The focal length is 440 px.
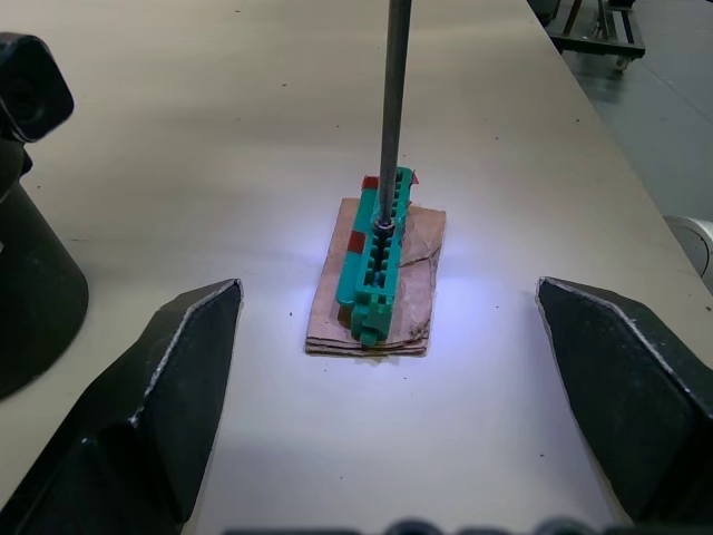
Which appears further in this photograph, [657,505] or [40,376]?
[40,376]

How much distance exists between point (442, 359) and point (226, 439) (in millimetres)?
48

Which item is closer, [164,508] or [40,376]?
[164,508]

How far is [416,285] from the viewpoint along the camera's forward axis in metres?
0.102

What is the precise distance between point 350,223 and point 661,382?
77 mm

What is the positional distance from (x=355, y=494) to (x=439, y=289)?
1.99 inches

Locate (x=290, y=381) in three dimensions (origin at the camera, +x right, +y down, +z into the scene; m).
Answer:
(-0.014, 0.024, 0.093)

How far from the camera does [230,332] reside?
9.6 centimetres

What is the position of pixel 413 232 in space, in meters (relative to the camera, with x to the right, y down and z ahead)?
(0.015, -0.009, 0.112)

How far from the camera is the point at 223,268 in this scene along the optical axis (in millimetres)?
111

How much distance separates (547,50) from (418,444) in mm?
182

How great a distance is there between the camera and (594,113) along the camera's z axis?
158 mm

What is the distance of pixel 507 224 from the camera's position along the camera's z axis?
121 mm

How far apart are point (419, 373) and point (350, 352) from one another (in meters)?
0.016

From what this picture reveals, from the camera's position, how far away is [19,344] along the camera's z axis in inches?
3.34

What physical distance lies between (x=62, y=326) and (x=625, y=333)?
109 millimetres

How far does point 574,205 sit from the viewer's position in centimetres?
12.6

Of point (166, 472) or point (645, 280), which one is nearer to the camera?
point (166, 472)

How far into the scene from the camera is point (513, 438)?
0.086 meters

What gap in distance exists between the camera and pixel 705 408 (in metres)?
0.056

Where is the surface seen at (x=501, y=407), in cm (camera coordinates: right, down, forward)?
(3.0, 2.9, 9.0)
